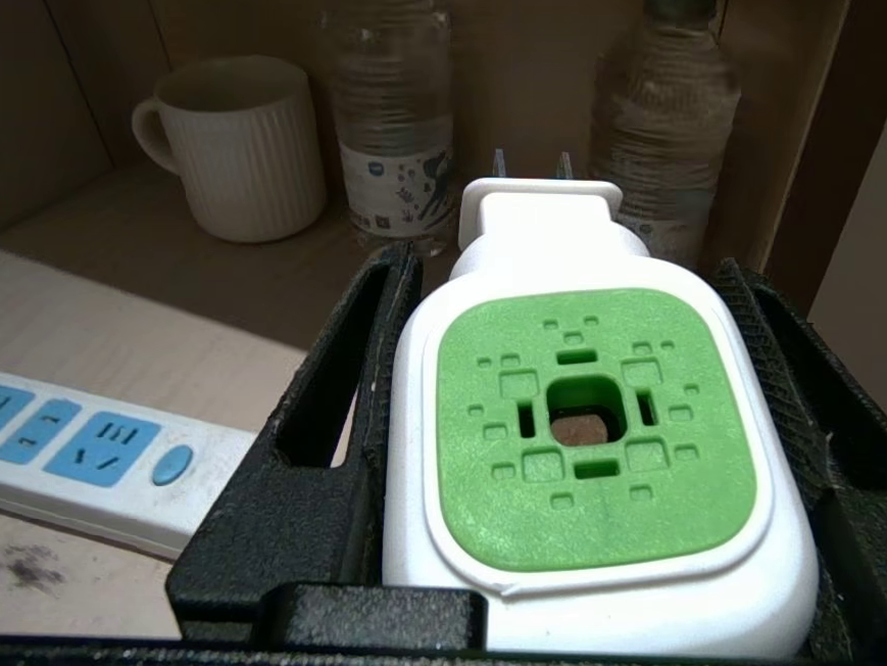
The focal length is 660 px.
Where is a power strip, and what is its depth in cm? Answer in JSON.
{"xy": [53, 450], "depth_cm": 28.5}
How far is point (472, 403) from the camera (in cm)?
7.7
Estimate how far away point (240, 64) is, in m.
0.433
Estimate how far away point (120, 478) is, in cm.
27.6
